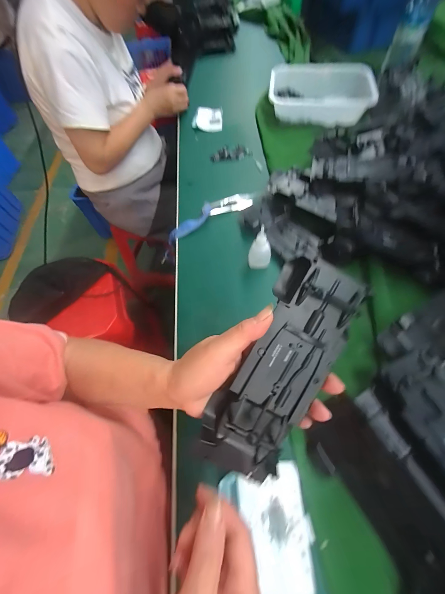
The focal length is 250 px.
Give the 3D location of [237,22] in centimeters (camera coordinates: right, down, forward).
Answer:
(5.8, -103.8, 87.5)

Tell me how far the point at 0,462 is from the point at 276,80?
90.0 cm

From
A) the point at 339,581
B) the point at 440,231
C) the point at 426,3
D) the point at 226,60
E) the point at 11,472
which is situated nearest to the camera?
the point at 11,472

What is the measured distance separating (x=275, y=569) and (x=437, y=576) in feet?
0.448

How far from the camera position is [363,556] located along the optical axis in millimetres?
246

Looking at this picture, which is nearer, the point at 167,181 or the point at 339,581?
the point at 339,581

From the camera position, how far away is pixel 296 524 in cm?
26.2

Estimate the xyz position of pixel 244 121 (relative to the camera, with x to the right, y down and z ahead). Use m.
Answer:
(0.107, -0.858, 1.152)

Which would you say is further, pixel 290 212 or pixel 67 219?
pixel 67 219

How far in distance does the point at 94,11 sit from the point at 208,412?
2.643 feet

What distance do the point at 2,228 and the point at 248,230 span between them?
165.4 centimetres

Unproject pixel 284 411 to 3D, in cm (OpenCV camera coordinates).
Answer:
(5.2, 9.6, 21.3)

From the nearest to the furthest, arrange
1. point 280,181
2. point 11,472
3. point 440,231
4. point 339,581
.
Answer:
point 11,472 → point 339,581 → point 440,231 → point 280,181

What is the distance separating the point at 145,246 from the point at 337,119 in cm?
99.4

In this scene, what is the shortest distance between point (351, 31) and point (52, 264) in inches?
47.49

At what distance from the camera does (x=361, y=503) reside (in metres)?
0.260

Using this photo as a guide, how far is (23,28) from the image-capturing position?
435 mm

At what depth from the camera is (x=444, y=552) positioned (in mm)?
222

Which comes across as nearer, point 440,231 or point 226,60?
point 440,231

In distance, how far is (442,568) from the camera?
0.725 feet

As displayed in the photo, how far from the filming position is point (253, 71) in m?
0.947

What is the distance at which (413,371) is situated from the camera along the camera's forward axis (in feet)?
0.894

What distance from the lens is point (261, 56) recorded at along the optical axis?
2.971ft
